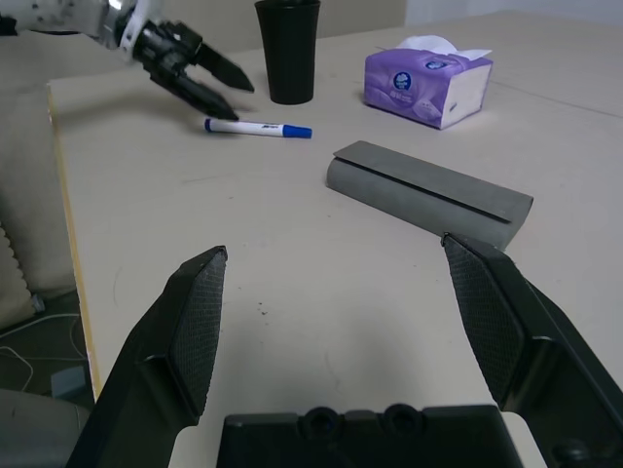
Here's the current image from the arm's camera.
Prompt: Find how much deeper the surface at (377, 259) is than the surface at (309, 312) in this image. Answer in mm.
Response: 36 millimeters

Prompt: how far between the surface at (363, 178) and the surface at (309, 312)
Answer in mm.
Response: 131 millimeters

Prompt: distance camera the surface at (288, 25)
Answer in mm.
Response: 459 millimeters

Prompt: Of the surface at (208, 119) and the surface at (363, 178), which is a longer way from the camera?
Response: the surface at (208, 119)

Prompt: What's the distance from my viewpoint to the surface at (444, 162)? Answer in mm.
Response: 386 millimeters

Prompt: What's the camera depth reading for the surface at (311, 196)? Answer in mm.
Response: 344 millimeters

